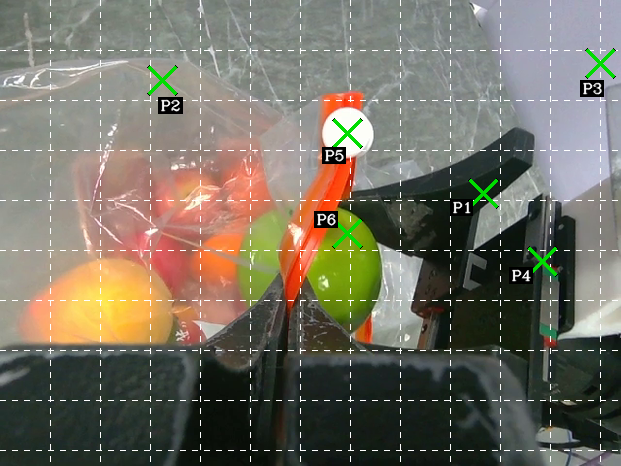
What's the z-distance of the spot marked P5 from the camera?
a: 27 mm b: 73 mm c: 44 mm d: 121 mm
d
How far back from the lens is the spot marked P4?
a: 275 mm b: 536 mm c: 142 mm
c
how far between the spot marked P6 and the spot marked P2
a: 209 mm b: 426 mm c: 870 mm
b
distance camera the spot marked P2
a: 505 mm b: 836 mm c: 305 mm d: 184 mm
a
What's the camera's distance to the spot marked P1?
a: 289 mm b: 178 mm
b
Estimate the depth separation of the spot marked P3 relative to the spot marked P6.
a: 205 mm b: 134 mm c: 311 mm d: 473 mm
d
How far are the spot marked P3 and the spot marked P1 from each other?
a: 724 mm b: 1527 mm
a
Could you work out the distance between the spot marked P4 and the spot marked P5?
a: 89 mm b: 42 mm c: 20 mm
a
